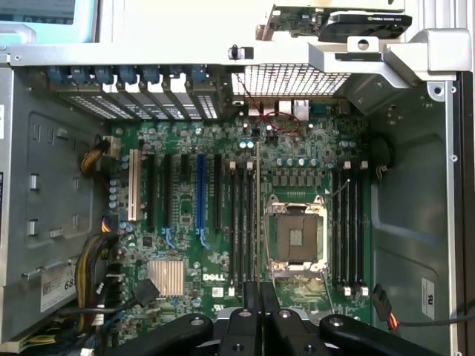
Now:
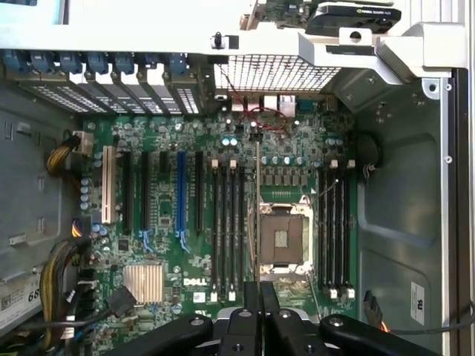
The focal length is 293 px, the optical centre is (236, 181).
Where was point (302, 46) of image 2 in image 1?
[312, 55]
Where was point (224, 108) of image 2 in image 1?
[241, 113]
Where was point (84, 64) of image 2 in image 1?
[115, 75]
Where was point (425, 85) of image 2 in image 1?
[430, 88]
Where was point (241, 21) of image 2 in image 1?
[257, 31]
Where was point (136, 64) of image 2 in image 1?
[161, 75]
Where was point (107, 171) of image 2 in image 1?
[133, 173]
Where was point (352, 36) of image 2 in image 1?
[359, 44]
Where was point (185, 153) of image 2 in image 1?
[205, 155]
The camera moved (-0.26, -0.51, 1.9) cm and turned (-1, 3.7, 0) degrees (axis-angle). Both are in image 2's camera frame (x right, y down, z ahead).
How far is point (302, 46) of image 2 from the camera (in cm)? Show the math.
In image 1: (312, 55)
Lens distortion: small
Corrected for the turn = (312, 55) rotated by (1, -3.7, 0) degrees = (293, 51)
Disparity in x = 293 - 302 = -9 px, too small to triangulate
Depth by eye: about 20.0 cm
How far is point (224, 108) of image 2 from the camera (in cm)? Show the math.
In image 1: (241, 113)
Lens distortion: small
Corrected for the turn = (241, 113) rotated by (1, -3.7, 0) degrees = (222, 108)
Disparity in x = 222 - 224 = -2 px, too small to triangulate
Depth by eye: about 33.5 cm
